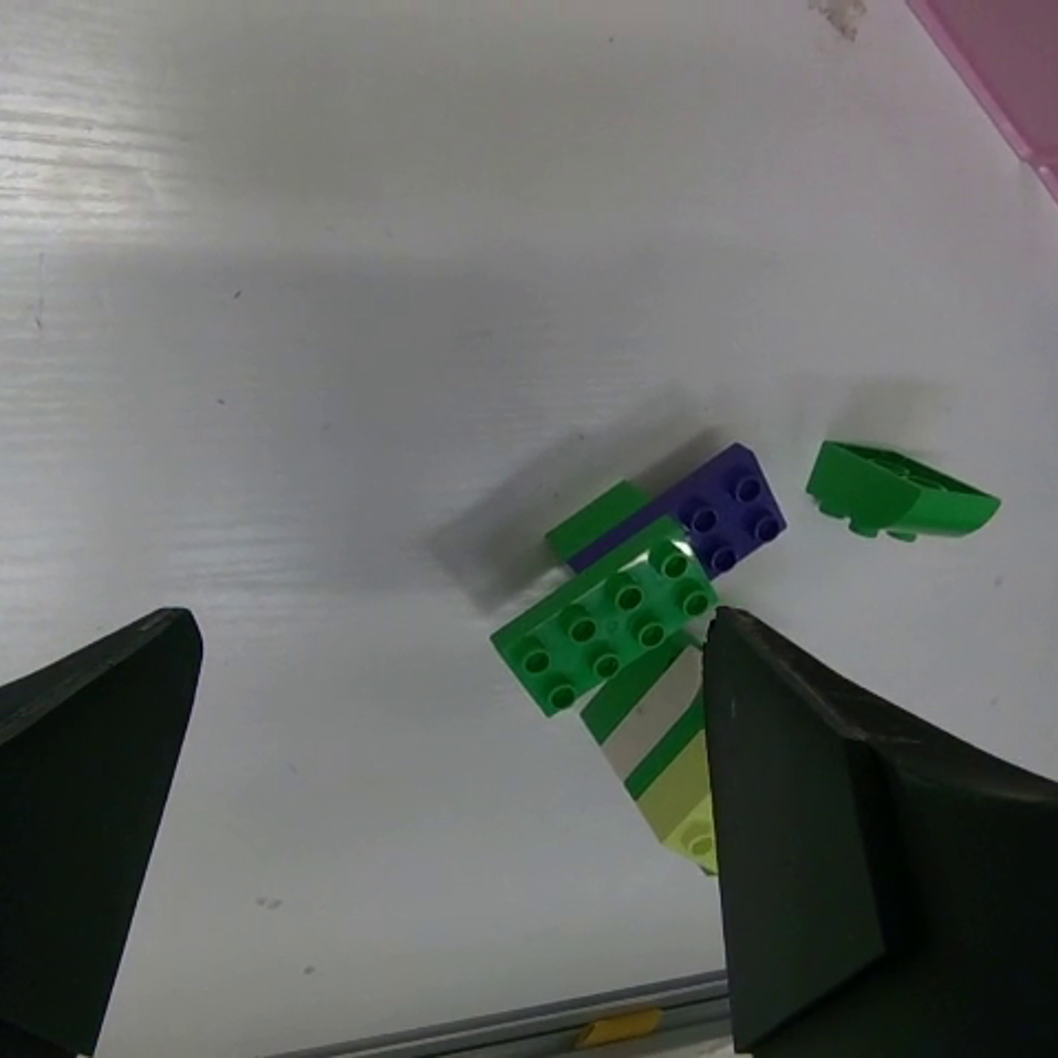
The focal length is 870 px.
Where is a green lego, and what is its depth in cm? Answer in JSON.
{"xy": [898, 497], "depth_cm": 26.0}
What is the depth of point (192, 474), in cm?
24.2
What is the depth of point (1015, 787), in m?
0.07
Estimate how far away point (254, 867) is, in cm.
30.4
